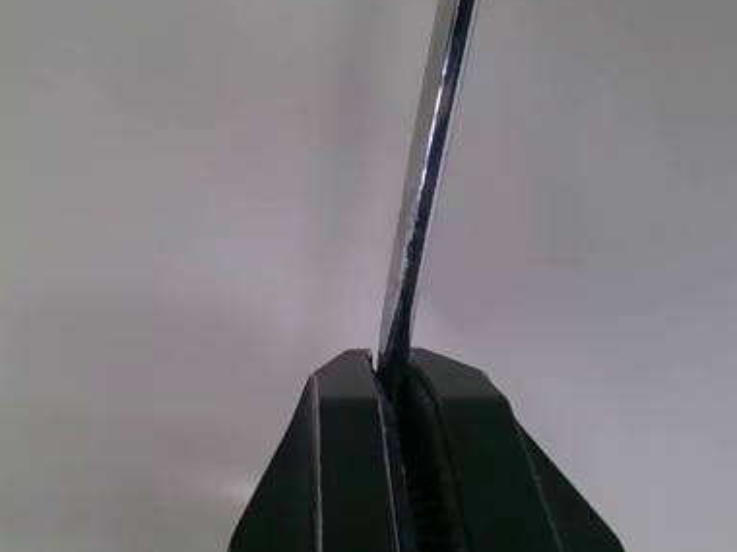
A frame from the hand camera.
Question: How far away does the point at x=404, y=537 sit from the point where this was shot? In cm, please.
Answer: about 7 centimetres

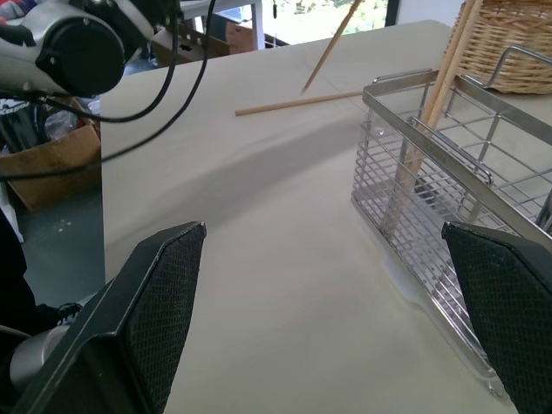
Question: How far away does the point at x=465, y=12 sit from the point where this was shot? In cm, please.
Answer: about 29 centimetres

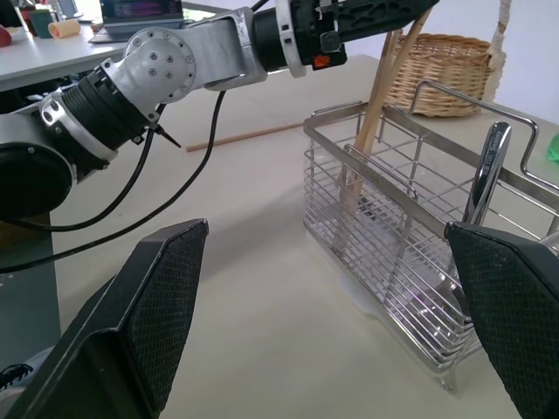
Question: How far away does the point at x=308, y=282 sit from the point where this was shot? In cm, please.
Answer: about 34 centimetres

